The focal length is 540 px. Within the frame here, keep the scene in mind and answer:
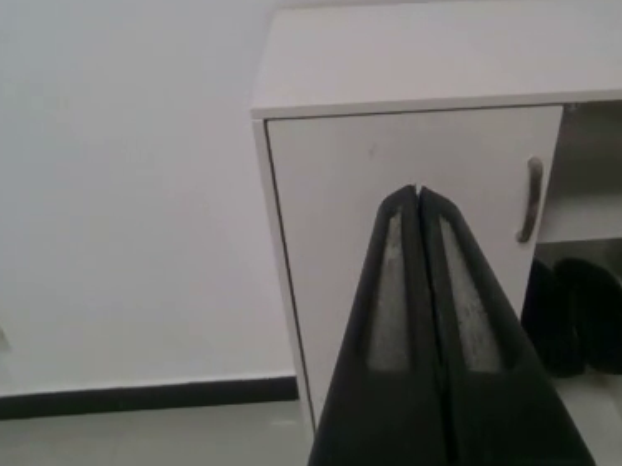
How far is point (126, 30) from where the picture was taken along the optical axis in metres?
0.756

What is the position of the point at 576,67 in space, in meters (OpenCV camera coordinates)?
(0.259, -0.163, 0.504)

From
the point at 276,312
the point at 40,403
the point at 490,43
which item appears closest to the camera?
the point at 490,43

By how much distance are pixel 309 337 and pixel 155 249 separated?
1.414 feet

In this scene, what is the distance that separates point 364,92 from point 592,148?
528mm

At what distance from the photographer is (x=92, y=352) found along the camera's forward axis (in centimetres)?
114.2

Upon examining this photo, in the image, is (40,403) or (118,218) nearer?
(118,218)

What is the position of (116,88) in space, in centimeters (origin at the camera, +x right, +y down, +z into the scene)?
(-27.5, -20.6, 80.6)

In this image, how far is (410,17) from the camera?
0.664 m

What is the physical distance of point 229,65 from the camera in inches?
30.68

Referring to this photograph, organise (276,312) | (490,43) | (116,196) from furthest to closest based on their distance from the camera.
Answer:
(276,312)
(116,196)
(490,43)

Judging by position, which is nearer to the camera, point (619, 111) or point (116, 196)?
point (619, 111)

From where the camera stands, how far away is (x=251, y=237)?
96.0 centimetres

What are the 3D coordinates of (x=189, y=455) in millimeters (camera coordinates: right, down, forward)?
(-248, 459, 1152)

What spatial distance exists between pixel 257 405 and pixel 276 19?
2.726 feet

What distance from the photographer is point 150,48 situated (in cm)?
77.0

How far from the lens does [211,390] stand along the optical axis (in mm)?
1194

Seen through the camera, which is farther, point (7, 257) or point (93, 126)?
point (7, 257)

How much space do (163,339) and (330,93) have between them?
0.778 m

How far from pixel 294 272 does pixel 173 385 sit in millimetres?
713

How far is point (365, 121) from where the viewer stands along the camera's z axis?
0.484m

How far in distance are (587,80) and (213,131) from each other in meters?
0.542

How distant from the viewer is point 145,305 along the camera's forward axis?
3.479 feet
